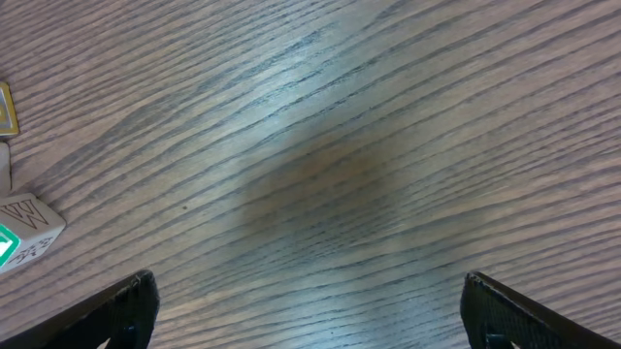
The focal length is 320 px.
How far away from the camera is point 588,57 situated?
167mm

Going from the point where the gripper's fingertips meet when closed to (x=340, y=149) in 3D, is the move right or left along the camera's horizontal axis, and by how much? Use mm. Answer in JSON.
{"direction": "right", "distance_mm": 19}

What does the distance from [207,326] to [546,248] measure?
0.698 feet

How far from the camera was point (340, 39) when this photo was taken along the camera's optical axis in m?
0.172

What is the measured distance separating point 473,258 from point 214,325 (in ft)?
0.543

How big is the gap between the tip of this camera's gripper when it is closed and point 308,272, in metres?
0.101

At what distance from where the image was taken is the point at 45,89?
18.4 cm

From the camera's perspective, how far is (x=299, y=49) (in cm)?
17.4

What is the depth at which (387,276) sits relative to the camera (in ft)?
0.624

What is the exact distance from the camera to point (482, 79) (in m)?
0.171

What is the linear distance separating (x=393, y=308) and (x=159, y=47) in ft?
0.680

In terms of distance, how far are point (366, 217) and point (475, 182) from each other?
6.6cm

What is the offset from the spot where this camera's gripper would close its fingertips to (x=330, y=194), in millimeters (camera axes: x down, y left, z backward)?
(-22, -14, -90)

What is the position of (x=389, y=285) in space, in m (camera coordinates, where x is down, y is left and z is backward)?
(0.068, -0.050, -0.191)

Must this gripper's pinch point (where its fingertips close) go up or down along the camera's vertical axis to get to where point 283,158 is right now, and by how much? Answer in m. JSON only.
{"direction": "up", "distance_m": 0.043}

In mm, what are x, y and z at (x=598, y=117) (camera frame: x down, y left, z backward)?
(-30, -159, -171)

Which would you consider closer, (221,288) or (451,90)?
(451,90)

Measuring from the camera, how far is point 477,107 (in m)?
0.173

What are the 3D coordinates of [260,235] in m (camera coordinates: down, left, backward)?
(0.038, 0.028, -0.191)

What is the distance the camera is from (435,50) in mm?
170

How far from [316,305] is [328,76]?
13.8 cm

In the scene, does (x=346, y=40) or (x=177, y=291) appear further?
(x=177, y=291)

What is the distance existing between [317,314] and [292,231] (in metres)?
0.056

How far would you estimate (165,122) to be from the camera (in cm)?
18.4

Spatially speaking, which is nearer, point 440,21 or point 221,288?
point 440,21
